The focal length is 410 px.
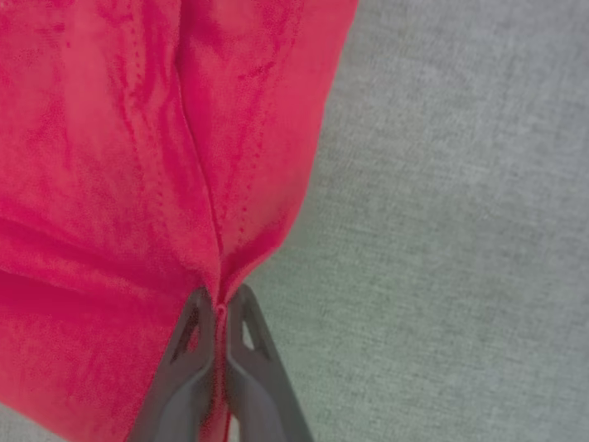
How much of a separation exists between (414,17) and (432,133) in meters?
0.037

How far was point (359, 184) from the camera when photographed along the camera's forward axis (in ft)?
0.444

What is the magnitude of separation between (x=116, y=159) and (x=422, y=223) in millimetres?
97

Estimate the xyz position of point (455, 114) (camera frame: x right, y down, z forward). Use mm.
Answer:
(49, -33, 139)

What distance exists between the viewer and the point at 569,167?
5.74 inches

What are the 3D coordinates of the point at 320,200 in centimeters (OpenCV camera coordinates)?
(0.8, -0.7, 13.4)

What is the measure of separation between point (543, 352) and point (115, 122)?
0.154 metres

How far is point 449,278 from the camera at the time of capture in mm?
142

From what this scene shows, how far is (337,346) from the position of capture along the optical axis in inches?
5.45

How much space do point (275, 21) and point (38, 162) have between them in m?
0.084

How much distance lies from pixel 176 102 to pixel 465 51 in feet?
0.300

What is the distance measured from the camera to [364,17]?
13.3 cm

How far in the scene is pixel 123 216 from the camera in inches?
4.55

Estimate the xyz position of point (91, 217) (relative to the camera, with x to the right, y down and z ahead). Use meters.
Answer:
(-0.062, -0.001, 0.116)

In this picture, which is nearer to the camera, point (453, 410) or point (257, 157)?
point (257, 157)

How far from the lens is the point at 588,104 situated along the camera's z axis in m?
0.146

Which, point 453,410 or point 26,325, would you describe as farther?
point 453,410

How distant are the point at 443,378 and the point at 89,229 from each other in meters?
0.124

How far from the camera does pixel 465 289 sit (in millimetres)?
143

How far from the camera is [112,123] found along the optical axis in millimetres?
111
